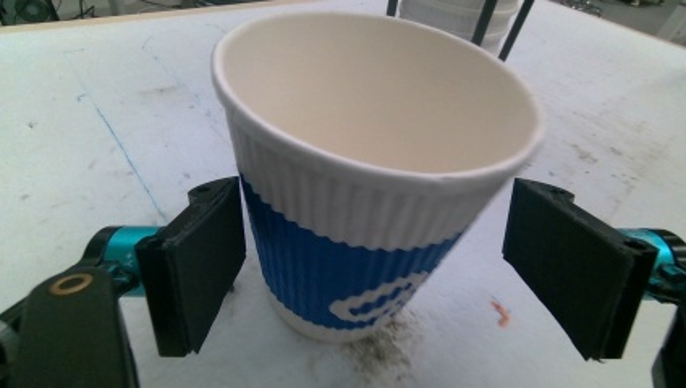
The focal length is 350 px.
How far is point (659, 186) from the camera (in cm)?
22.8
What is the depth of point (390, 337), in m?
0.13
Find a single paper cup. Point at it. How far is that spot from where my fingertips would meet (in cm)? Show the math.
Where the fingertips would meet: at (373, 216), depth ≈ 11.4 cm
Single paper cup: at (364, 201), depth ≈ 6.7 cm
Forward = object depth − fingertip depth = 6.7 − 11.4 = -4.7 cm
Right of the fingertips ≈ -0.5 cm
Down from the fingertips ≈ -0.6 cm
Total distance = √(forward² + right² + down²) = √((-4.7)² + (-0.5)² + (-0.6)²) = 4.8 cm
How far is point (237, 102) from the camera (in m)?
0.06
